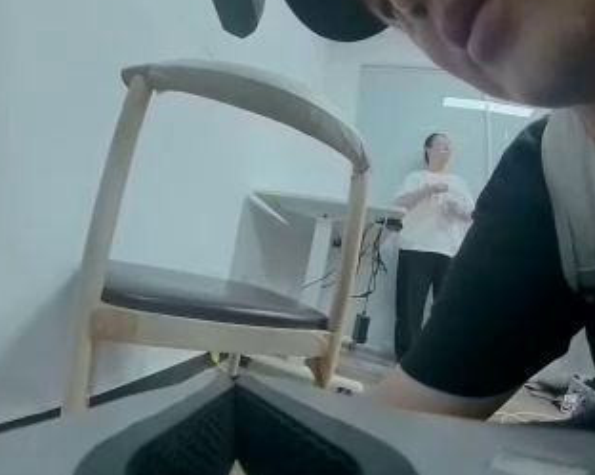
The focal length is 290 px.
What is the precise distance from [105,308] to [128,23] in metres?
0.61

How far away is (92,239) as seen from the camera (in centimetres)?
23.4

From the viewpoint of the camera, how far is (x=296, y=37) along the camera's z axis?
1.50 meters

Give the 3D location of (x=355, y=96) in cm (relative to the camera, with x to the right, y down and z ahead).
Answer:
(52.8, -119.0, 236.4)

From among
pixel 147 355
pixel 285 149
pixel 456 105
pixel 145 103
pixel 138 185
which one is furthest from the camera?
pixel 456 105

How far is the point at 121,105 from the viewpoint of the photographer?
1.636 feet

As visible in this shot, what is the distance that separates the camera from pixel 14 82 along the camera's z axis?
274mm

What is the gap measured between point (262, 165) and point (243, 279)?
1.694 feet

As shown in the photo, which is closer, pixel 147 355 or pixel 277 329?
pixel 277 329

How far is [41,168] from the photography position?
351 millimetres

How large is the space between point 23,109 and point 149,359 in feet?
2.26

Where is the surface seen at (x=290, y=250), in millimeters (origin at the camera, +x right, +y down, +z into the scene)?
(-38, 80, 1726)

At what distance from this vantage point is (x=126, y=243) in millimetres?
578

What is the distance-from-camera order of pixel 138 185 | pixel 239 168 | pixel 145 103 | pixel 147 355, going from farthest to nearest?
pixel 239 168 > pixel 147 355 > pixel 138 185 > pixel 145 103

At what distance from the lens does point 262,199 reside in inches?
47.74

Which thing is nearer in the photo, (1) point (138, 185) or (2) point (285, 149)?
(1) point (138, 185)

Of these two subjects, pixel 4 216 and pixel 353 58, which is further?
pixel 353 58

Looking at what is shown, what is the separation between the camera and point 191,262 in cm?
84.8

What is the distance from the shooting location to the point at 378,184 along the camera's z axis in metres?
2.26

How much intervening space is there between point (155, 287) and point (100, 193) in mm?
129

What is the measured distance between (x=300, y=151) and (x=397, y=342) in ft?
4.35

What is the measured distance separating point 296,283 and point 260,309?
4.894ft

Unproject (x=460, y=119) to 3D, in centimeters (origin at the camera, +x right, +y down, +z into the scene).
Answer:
(131.8, -91.5, 215.3)
